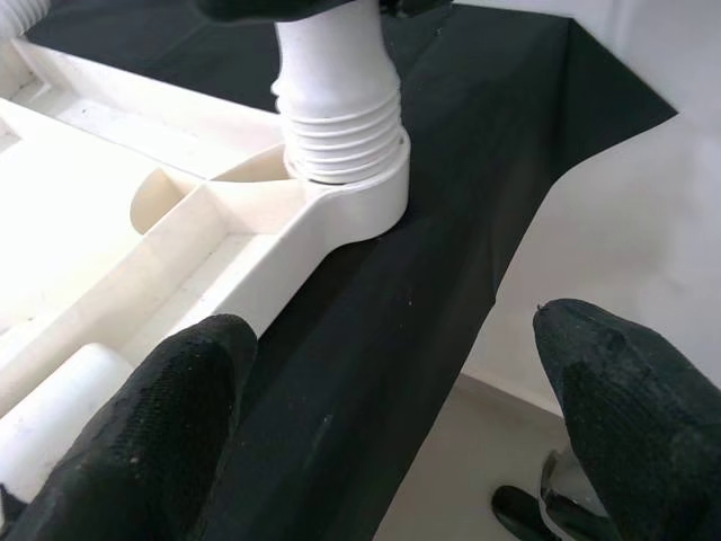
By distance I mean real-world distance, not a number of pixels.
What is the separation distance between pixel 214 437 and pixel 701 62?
1.372 ft

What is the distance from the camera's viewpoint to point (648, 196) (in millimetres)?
437

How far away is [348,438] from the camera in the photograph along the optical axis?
7.86 inches

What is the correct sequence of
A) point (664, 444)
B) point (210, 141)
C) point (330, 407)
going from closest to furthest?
point (664, 444) < point (330, 407) < point (210, 141)

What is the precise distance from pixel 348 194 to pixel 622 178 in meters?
0.340

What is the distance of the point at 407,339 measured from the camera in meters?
0.230

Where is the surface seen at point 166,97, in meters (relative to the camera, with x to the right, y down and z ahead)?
(-0.133, -0.117, 0.305)

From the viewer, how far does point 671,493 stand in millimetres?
62

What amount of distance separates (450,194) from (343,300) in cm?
9.5

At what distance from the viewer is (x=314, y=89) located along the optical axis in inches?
7.35

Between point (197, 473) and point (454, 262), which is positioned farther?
point (454, 262)

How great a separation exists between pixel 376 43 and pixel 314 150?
51 mm

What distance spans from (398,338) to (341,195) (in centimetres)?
7.5

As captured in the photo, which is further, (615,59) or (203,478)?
(615,59)

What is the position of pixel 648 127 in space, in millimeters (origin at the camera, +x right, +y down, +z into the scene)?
(241, -122, 385)

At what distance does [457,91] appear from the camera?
0.324 m

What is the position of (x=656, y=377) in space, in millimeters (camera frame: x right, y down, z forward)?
(44, 16, 69)

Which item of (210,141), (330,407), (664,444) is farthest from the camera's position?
(210,141)

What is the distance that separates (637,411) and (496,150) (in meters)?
0.255

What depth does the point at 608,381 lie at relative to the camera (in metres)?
0.075

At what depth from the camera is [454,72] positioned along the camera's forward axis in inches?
13.35

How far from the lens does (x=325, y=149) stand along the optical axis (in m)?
0.202

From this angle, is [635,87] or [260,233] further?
[635,87]
